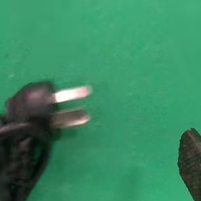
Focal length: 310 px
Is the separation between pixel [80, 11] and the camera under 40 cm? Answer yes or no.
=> Yes.
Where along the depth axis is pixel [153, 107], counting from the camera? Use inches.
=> About 8.2 in from the camera.
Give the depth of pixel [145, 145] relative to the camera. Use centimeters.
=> About 20.7 cm.
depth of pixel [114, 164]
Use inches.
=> The camera is 8.0 in from pixel [114, 164].
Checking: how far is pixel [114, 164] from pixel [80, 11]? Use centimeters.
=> It's about 10.1 cm.
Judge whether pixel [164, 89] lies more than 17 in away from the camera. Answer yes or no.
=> No.
